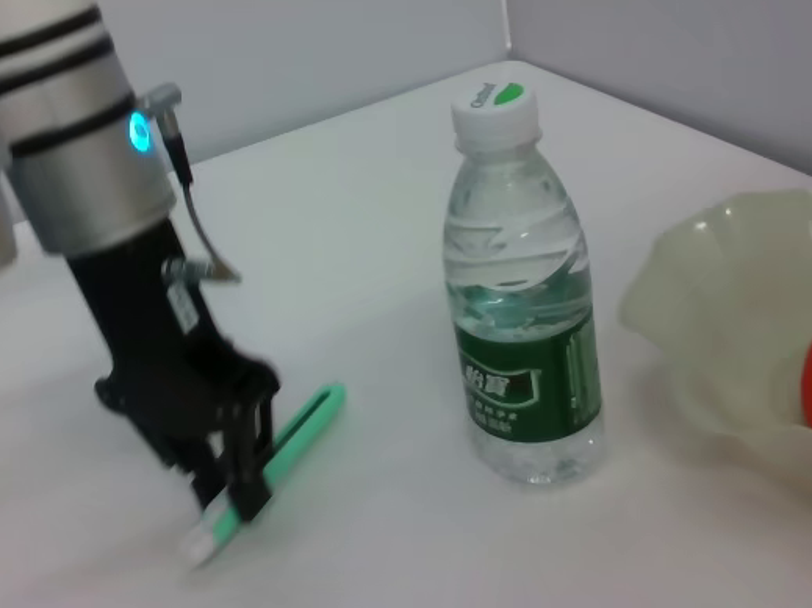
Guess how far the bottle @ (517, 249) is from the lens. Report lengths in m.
0.367 meters.
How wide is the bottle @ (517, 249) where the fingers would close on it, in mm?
56 millimeters.
